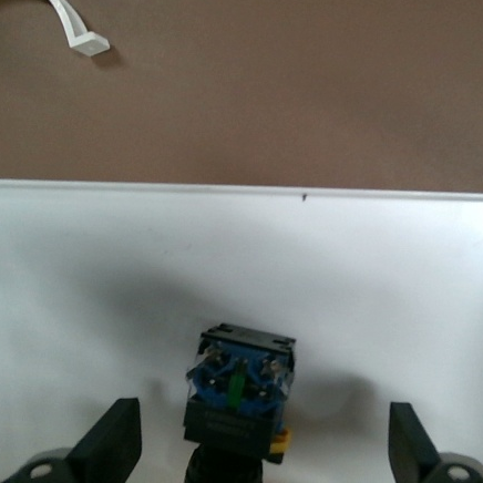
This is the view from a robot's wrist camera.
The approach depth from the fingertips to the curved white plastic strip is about 24.8 cm.
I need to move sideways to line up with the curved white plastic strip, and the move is 17.9 cm to the left.
